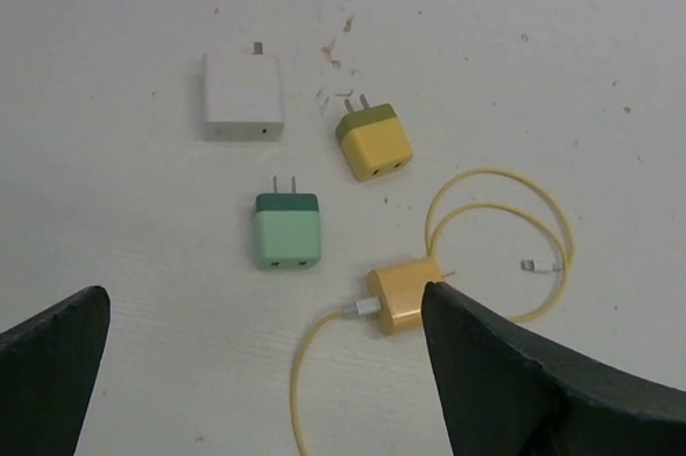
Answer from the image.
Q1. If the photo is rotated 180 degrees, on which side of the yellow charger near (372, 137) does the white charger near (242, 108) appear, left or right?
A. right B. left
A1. A.

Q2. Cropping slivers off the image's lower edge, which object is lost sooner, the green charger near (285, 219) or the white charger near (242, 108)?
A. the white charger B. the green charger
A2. B.

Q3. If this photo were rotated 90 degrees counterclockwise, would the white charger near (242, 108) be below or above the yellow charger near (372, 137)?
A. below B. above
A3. A.

